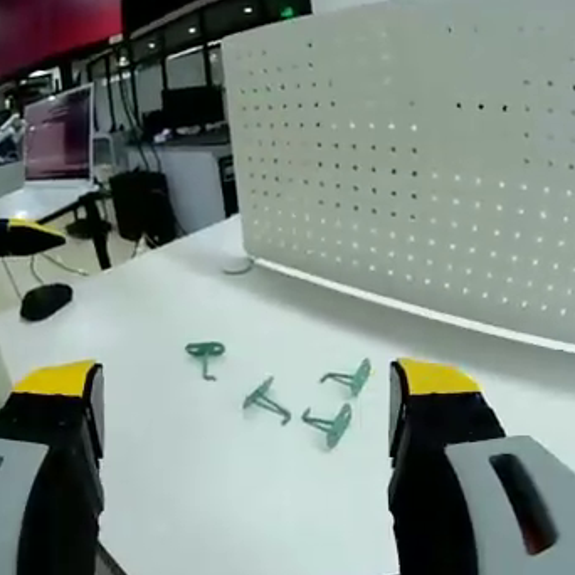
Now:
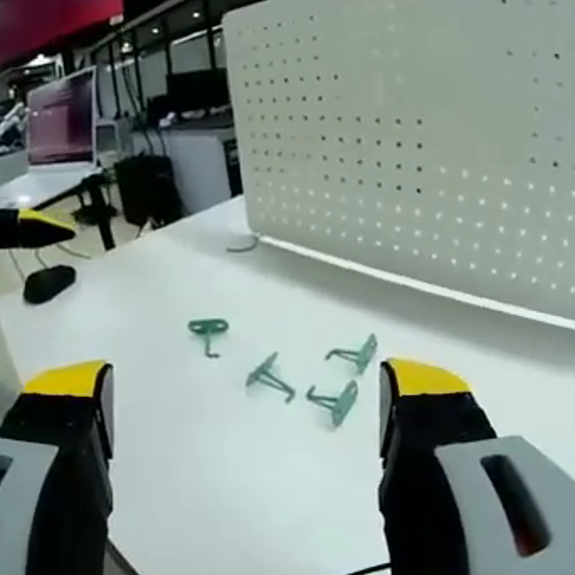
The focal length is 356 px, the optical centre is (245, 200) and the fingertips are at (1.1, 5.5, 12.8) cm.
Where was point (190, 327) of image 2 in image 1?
[188, 349]
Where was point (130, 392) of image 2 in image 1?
[126, 415]
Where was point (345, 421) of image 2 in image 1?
[339, 443]
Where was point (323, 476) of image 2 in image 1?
[319, 496]
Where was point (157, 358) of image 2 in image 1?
[153, 379]
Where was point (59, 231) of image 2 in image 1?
[49, 238]
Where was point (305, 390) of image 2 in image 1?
[300, 413]
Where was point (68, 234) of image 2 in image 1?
[57, 241]
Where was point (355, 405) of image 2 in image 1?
[349, 428]
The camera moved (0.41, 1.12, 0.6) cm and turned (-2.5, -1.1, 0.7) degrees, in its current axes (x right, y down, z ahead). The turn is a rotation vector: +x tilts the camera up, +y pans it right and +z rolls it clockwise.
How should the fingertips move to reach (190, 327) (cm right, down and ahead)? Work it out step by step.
Same point in image 1: (188, 349)
Lens distortion: too large to triangulate
Depth ≈ 37.3 cm
Right of the camera ≈ -6.1 cm
Down from the camera ≈ 14.0 cm
Offset = (right, down, depth) - fingertips = (-6.1, 14.0, 37.3) - (1.1, 5.5, 12.8) = (-7.2, 8.5, 24.5) cm
Between the fingers? no
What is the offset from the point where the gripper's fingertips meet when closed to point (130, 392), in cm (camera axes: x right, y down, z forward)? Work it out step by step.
Same point in image 1: (126, 415)
Lens distortion: too large to triangulate
Depth ≈ 29.6 cm
Right of the camera ≈ -11.2 cm
Down from the camera ≈ 18.7 cm
Offset = (right, down, depth) - fingertips = (-11.2, 18.7, 29.6) - (1.1, 5.5, 12.8) = (-12.3, 13.2, 16.8) cm
Between the fingers? no
